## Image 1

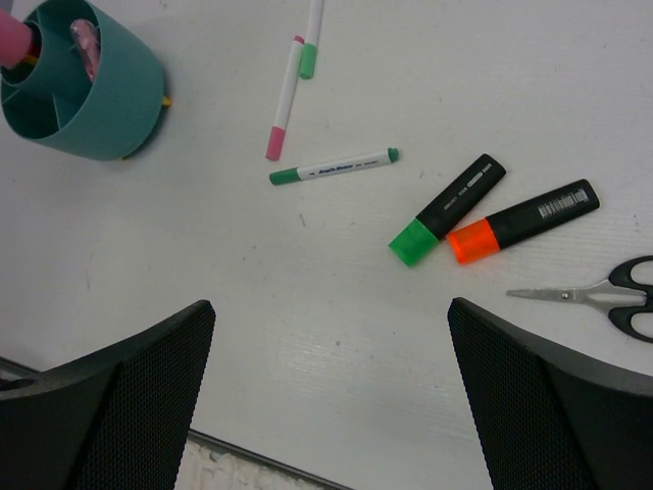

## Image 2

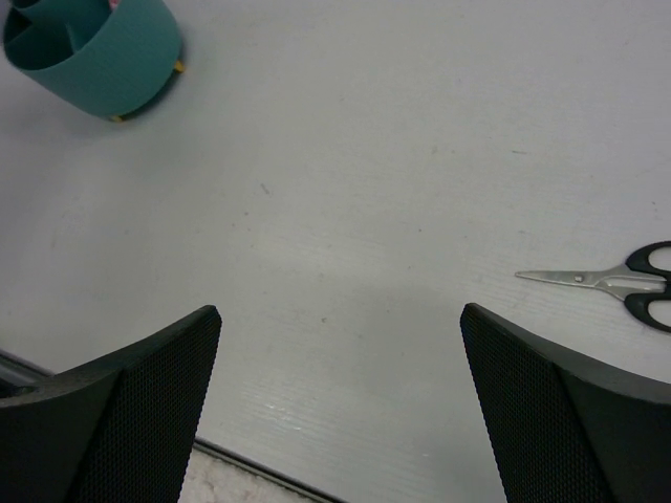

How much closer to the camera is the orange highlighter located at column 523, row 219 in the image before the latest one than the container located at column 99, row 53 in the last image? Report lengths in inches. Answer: 2.8
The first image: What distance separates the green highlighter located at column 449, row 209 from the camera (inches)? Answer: 12.2
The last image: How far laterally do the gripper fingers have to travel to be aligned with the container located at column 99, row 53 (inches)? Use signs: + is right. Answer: -8.5
